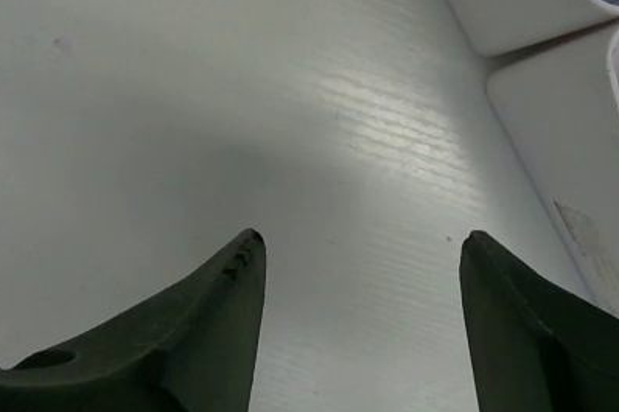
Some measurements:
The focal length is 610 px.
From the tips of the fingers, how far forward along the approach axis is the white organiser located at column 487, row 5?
12.0 cm.
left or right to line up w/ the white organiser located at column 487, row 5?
Right.
